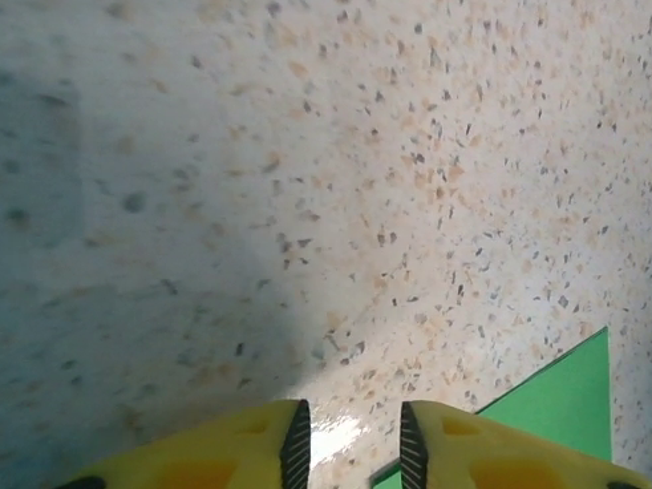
I'm wondering how far the surface at [399, 409] is from the surface at [246, 52]. Answer in m. Format: JSON
=> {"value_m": 0.08}
Verify: the surface at [68, 162] has smaller depth from the camera than the surface at [580, 289]. Format: JSON
=> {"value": true}
Assess if the surface at [399, 409] is at a larger distance from the camera than the surface at [217, 221]. Format: JSON
=> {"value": true}
Need depth of the surface at [460, 60] from the camera. Answer in m. Format: JSON
=> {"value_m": 0.11}
the camera and the surface at [246, 52] less than 0.17 m apart? Format: JSON
=> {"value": true}
Would the surface at [33, 281] be more than 0.04 m from the camera in this shot? Format: JSON
=> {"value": true}
Please determine how far apart the surface at [217, 221] and the surface at [33, 281] are. Answer in m. Format: JSON
=> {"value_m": 0.03}
Measure how far the surface at [580, 289] and the surface at [68, 162] are from each other. Answer in m. Format: JSON
=> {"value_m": 0.14}
